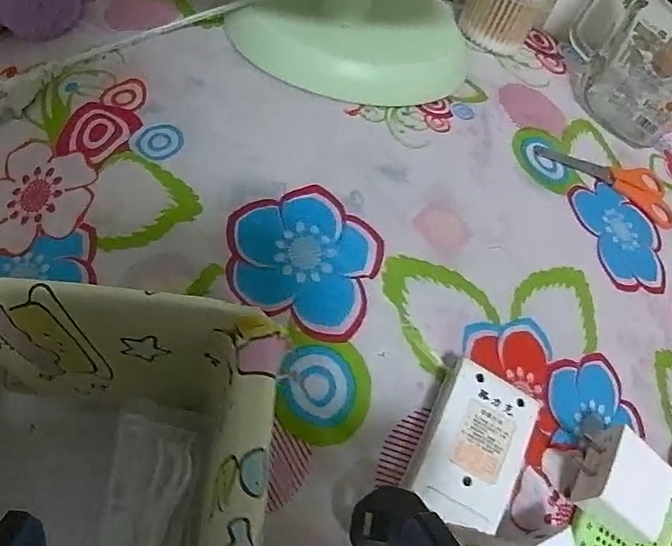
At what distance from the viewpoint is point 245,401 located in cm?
11.7

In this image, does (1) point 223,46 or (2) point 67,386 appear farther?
(1) point 223,46

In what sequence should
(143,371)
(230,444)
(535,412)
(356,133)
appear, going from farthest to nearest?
(356,133), (535,412), (143,371), (230,444)

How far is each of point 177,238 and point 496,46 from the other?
308 mm

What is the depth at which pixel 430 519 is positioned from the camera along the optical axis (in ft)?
0.346

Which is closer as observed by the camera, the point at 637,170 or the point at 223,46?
the point at 223,46

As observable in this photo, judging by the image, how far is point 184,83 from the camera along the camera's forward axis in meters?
0.302

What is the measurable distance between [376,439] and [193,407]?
9.1cm

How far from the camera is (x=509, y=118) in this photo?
34.3cm

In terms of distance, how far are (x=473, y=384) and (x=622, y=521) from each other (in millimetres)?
100

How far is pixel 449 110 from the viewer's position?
333 millimetres

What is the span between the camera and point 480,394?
0.216m

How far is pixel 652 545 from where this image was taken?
0.211 m

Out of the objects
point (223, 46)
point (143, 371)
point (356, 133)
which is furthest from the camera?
point (223, 46)

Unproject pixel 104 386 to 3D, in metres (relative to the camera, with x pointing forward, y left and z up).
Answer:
(0.155, 0.076, -0.036)

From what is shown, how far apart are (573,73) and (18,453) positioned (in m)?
0.477

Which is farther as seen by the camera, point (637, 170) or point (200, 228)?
point (637, 170)

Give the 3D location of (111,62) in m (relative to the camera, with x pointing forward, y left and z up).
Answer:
(0.304, 0.139, 0.148)

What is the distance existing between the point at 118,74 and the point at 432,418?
0.275 metres

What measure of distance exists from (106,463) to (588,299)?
0.882 ft

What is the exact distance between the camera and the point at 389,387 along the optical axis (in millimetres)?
229

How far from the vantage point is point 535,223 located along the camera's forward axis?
29.9 centimetres

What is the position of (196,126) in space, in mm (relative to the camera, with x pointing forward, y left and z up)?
(284, 76, 87)
